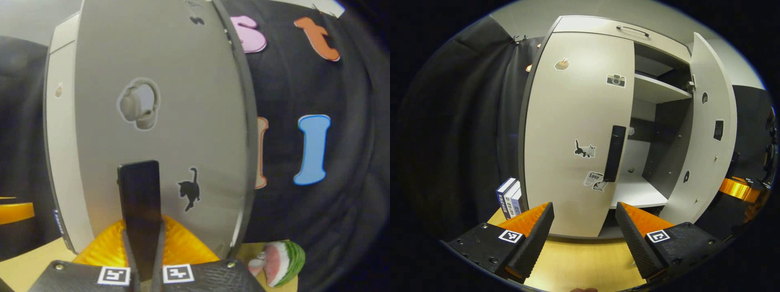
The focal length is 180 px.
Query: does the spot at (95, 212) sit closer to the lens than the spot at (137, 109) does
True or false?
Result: true
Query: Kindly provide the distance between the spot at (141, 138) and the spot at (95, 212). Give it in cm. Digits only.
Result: 7.0
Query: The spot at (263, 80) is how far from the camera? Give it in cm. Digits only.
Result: 49.2
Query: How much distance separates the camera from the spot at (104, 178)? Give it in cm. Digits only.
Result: 10.6
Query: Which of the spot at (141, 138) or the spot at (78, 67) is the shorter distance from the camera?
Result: spot at (78, 67)
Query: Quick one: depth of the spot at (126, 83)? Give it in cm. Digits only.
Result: 11.4
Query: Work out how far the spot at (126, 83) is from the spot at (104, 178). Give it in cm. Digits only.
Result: 7.9
